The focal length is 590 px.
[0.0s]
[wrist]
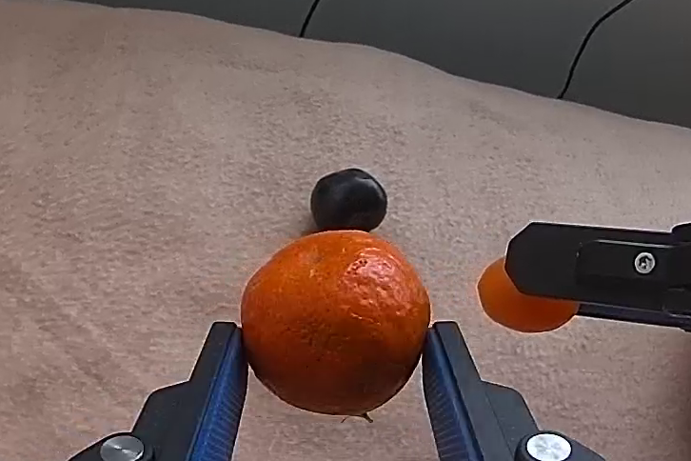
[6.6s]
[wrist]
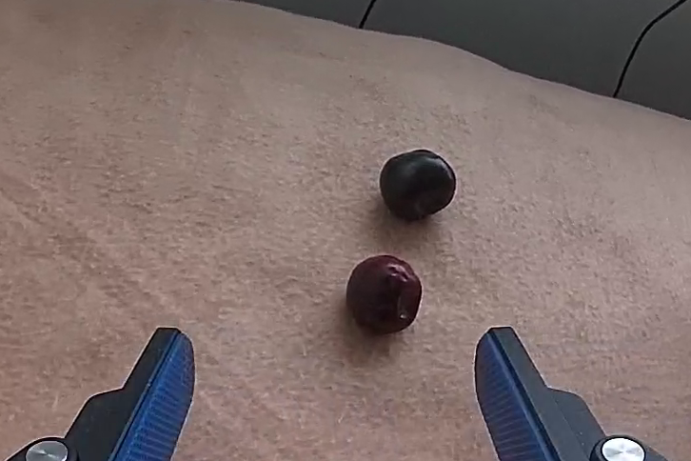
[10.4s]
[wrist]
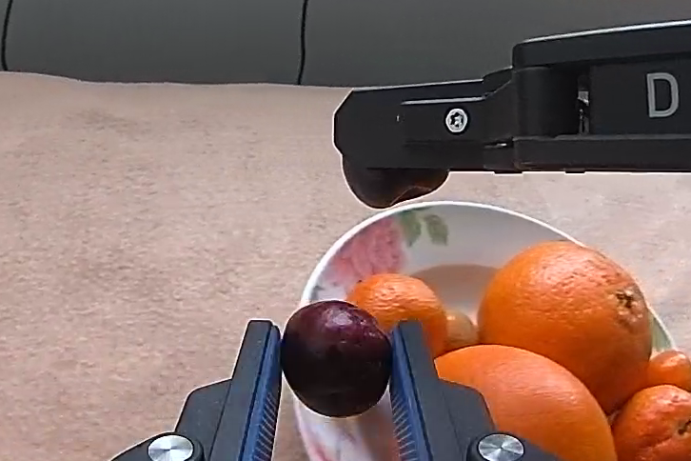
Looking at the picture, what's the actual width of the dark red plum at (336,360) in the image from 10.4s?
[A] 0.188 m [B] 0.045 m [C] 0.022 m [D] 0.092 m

[C] 0.022 m

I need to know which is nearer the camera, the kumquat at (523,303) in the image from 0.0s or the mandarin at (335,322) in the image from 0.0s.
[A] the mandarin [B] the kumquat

[A] the mandarin

